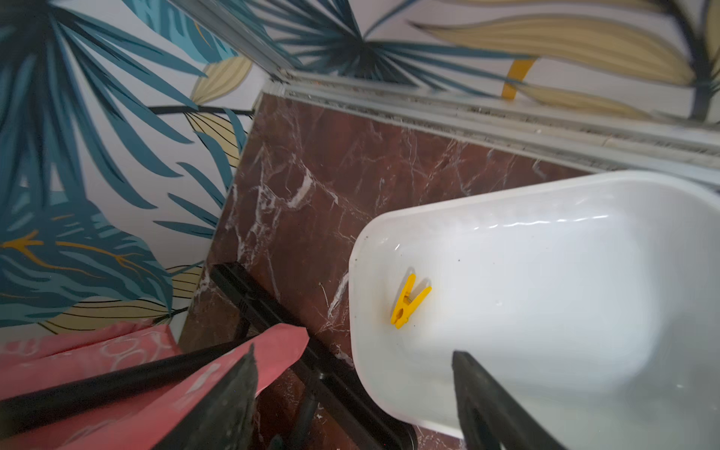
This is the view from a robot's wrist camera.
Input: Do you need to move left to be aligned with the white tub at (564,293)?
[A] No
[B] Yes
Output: A
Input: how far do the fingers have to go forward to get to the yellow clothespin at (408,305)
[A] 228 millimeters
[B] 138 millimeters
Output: B
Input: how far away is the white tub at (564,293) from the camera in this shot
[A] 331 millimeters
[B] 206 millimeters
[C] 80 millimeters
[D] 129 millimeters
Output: B
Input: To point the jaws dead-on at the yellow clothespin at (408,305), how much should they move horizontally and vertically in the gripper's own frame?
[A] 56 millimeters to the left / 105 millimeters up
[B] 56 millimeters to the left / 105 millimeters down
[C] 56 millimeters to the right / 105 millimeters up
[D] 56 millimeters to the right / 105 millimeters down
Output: D
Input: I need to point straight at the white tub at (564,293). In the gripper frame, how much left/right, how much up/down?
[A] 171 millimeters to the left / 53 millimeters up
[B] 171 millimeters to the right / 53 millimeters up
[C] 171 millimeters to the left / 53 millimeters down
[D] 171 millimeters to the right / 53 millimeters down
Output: D
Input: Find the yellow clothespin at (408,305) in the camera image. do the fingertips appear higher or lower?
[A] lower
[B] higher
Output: A
